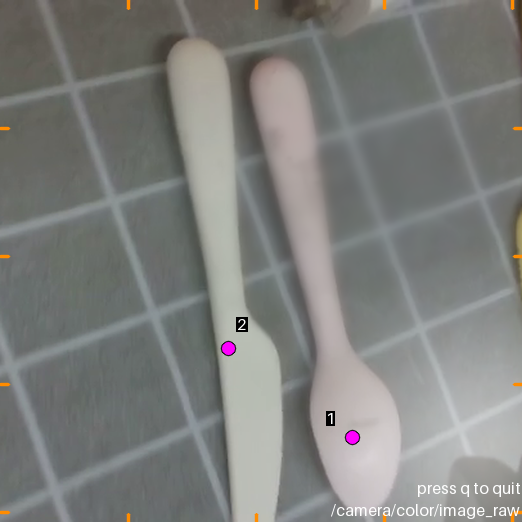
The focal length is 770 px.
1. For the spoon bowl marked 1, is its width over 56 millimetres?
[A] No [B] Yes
A
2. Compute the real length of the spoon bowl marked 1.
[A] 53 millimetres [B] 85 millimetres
A
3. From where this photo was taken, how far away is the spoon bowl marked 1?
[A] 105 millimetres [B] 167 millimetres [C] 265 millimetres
C
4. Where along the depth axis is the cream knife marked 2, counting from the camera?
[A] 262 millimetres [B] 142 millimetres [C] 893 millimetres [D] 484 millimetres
A
